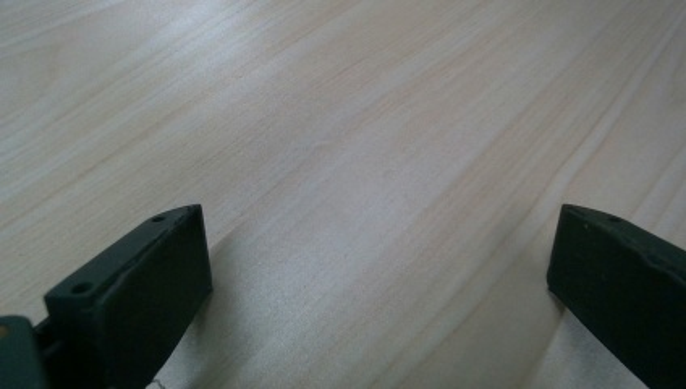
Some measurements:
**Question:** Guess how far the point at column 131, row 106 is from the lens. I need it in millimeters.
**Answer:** 146 millimeters.

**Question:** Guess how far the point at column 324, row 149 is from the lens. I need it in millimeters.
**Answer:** 132 millimeters.

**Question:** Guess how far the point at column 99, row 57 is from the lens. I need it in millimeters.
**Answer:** 161 millimeters.

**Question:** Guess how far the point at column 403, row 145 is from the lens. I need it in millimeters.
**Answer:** 132 millimeters.

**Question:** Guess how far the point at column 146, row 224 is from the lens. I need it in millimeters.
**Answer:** 77 millimeters.

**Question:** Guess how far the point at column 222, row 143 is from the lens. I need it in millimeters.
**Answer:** 135 millimeters.

